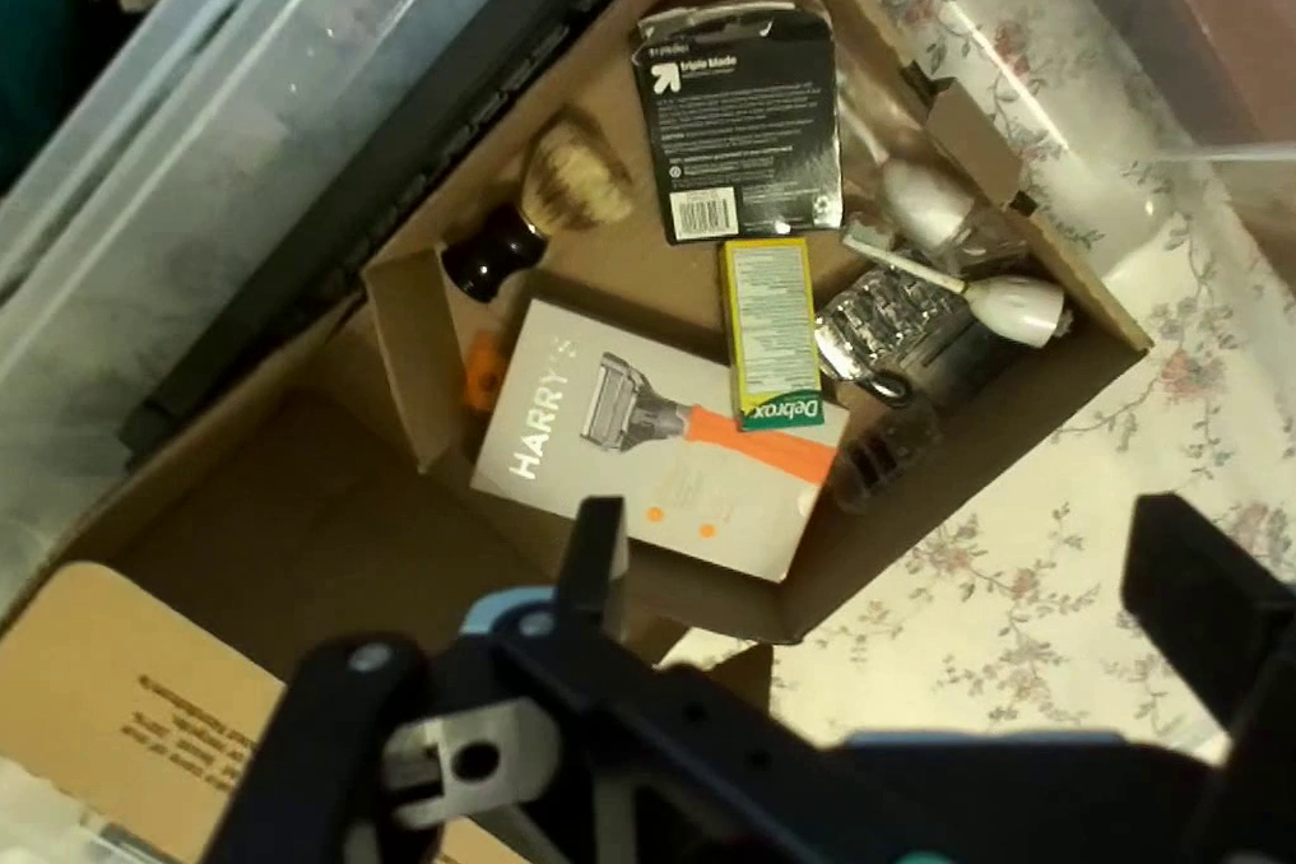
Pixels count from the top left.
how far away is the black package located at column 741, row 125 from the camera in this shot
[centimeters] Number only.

47.6

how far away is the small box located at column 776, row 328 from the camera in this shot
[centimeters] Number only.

50.1

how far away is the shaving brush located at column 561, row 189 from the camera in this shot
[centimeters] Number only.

47.6

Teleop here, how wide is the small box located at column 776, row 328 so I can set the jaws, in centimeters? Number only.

4.6

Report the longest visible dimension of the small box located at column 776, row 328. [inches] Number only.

4.1

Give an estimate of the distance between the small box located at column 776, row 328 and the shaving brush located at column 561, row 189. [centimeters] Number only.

13.3

